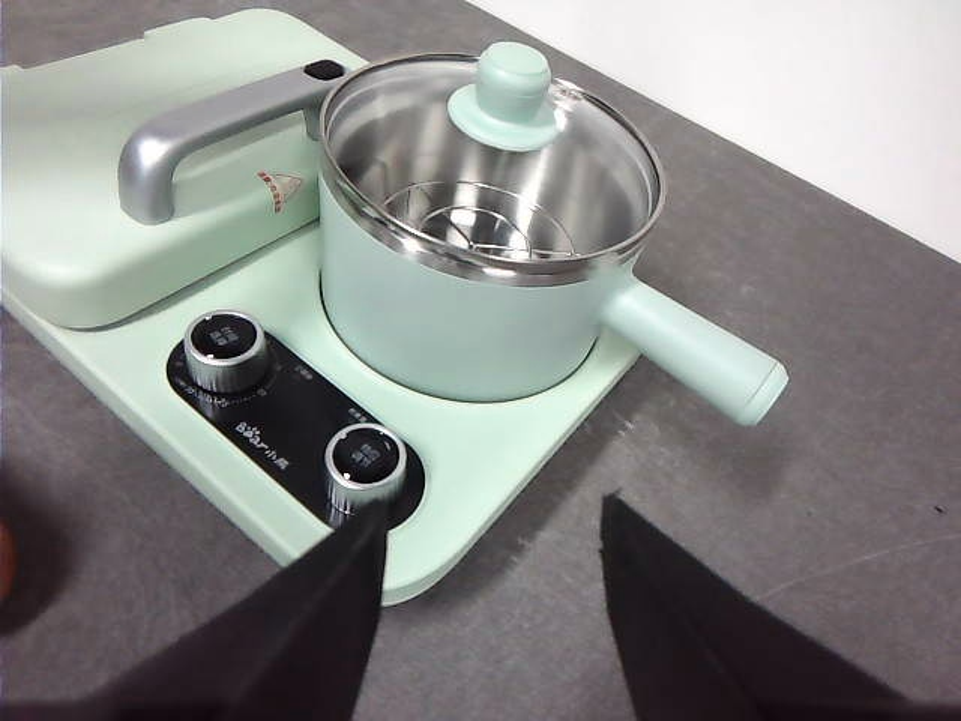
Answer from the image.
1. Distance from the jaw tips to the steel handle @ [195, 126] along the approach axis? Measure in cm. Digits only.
21.7
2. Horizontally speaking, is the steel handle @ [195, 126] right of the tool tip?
No
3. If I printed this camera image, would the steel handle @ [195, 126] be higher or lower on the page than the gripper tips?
Higher
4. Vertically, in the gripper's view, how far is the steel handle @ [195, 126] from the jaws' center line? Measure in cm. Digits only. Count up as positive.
5.9
